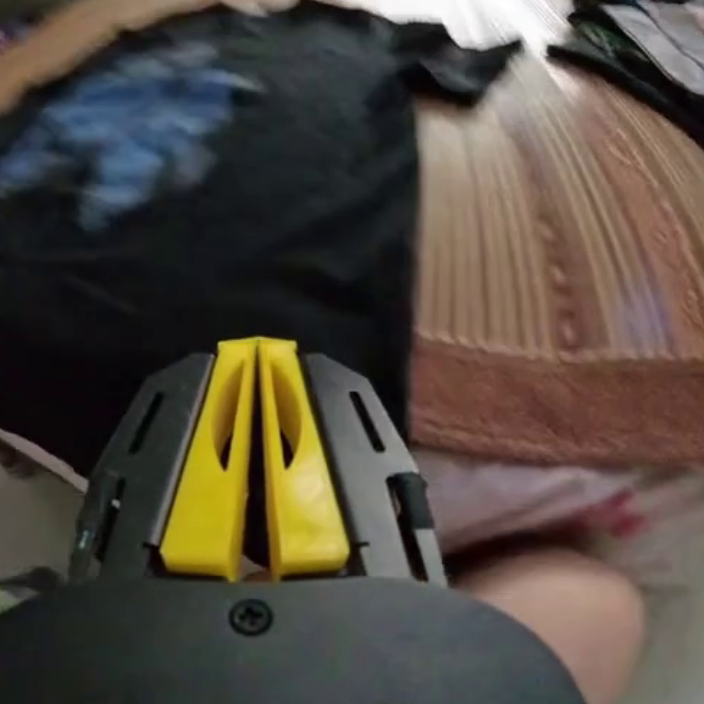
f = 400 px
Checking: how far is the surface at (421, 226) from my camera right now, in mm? Roughly 341 mm
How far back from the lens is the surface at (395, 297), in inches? Roughly 11.5 in
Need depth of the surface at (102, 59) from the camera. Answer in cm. Roughly 55.0 cm
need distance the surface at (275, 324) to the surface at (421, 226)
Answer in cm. Roughly 15.6 cm
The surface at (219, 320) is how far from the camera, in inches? Roughly 11.2 in
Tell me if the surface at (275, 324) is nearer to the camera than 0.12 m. No
